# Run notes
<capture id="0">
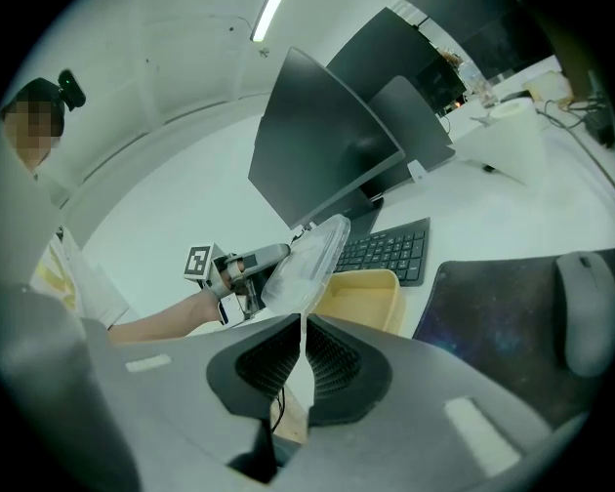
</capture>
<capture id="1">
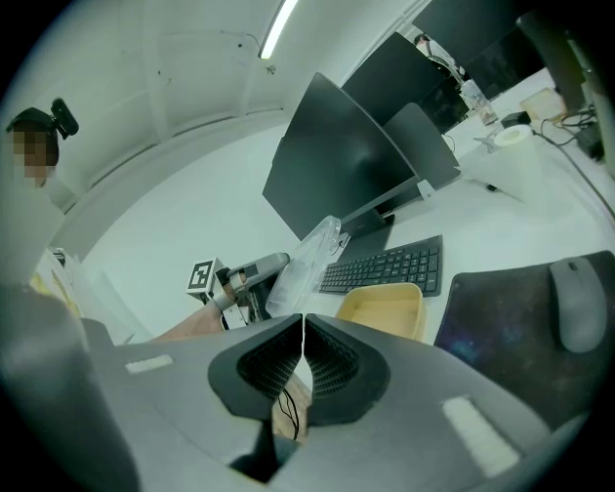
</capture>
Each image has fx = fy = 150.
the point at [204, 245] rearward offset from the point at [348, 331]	135.5 centimetres
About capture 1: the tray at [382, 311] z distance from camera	25.0 centimetres
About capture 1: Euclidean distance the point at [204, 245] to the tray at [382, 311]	174.3 centimetres
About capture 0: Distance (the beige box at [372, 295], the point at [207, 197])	190.9 centimetres
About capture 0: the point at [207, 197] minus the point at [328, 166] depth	116.5 centimetres
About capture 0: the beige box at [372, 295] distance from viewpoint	22.5 centimetres
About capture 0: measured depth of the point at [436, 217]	22.3 centimetres
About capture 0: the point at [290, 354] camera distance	8.8 centimetres
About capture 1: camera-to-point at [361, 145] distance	26.6 centimetres
